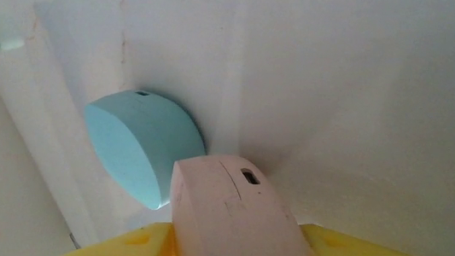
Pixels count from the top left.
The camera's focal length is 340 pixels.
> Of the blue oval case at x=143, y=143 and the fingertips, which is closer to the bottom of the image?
the fingertips
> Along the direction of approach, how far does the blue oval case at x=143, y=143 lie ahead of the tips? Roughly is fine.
2 centimetres
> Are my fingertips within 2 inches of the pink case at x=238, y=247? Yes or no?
yes
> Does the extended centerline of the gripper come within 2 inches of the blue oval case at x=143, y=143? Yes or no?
yes
